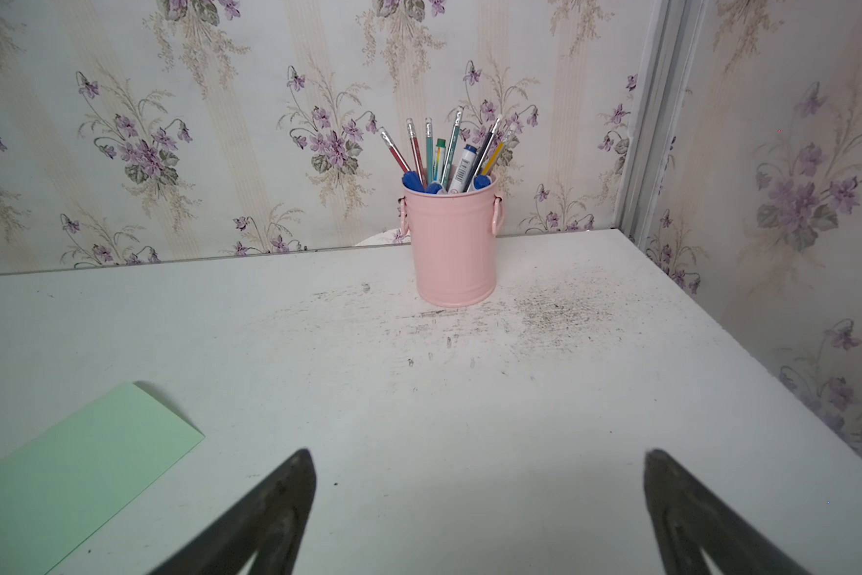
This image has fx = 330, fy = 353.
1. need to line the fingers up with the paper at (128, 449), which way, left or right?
left
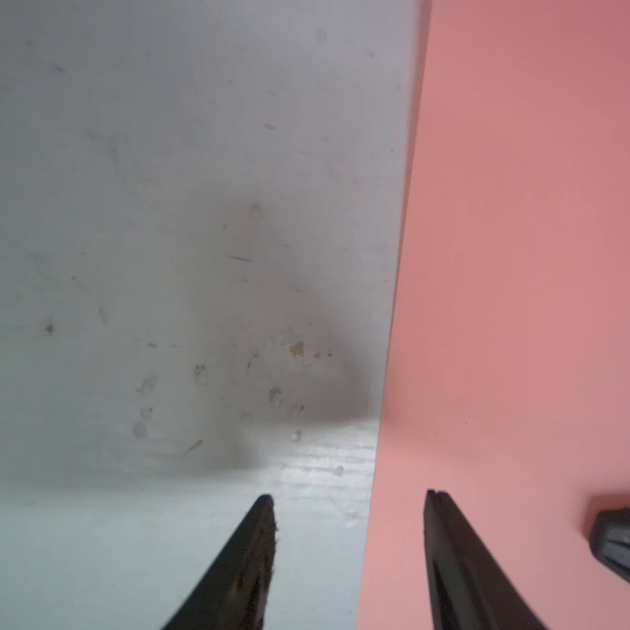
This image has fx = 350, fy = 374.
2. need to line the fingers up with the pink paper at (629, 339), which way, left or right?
right
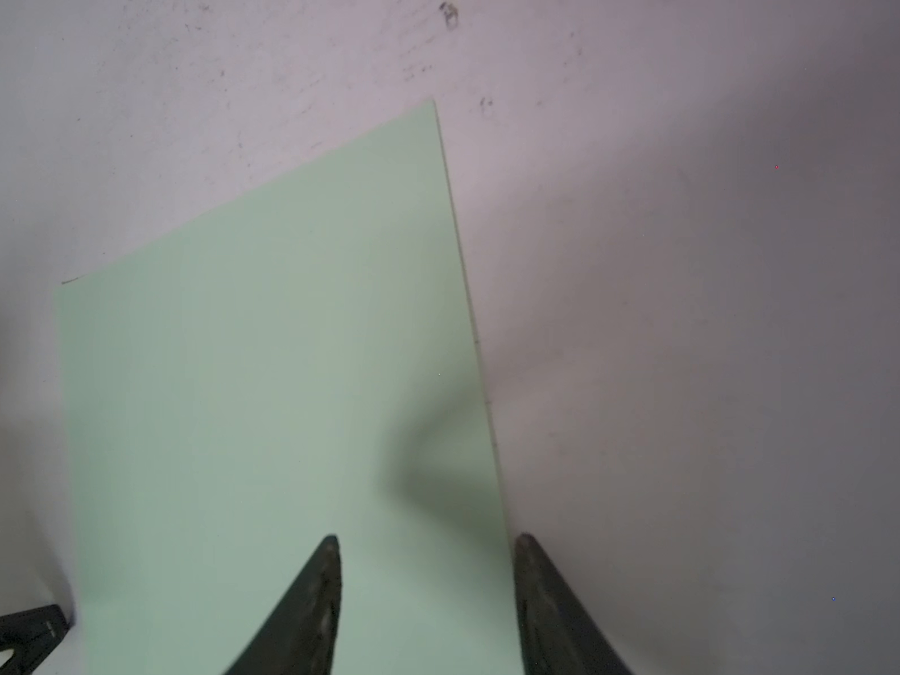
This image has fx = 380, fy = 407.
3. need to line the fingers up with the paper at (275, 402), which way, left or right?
left
